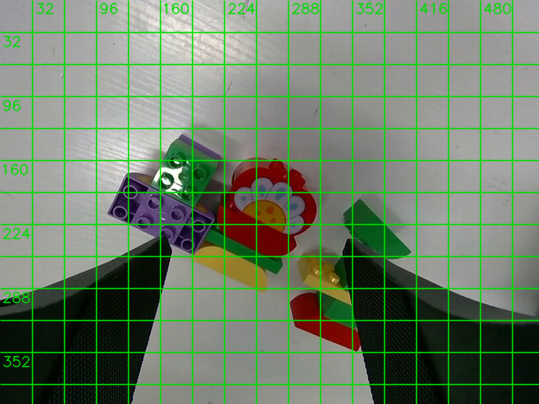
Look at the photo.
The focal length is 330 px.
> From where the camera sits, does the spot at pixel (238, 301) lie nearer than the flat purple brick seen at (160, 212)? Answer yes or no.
No.
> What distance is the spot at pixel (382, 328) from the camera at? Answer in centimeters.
10.0 cm.
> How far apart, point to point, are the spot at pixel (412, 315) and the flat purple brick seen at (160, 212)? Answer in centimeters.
17.6 cm.
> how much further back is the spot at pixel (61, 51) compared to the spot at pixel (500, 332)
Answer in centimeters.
16.5 cm.
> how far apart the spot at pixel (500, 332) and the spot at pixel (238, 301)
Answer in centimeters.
26.0 cm.
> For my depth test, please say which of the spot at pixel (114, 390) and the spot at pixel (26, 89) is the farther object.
The spot at pixel (26, 89).
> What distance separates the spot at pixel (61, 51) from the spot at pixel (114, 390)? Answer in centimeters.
21.4 cm.
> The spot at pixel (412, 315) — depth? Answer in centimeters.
7.9 cm.
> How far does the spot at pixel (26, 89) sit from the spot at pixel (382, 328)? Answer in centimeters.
26.0 cm.
